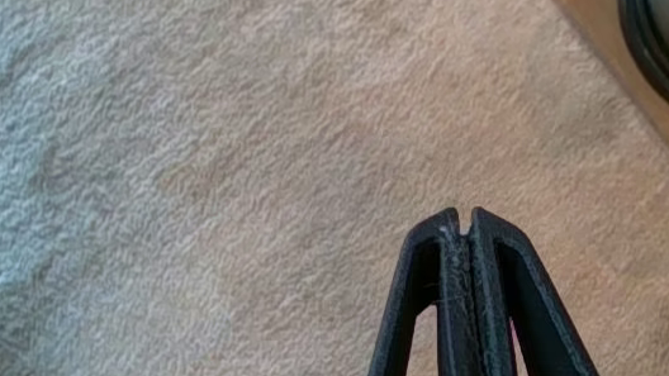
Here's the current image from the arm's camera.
Question: Estimate the distance that separates the surface at (70, 315) and the surface at (625, 31).
Answer: 524mm

Question: Estimate the distance that separates the surface at (231, 105) and the surface at (556, 109).
Answer: 275mm

Question: Estimate the distance that separates the surface at (32, 375) and the surface at (128, 68).
Answer: 267mm

Question: What depth would a depth sensor at the camera report for the surface at (556, 109)?
Answer: 708mm

Question: I'd like the distance from the camera to the surface at (70, 315).
Answer: 689mm

Question: How far from the camera would you say the surface at (128, 68) is?
Answer: 735mm

Question: Estimate the distance from the camera to the surface at (668, 171).
Answer: 690mm

Question: how far away is the surface at (32, 375) from the camera in this shot
Answer: 680mm

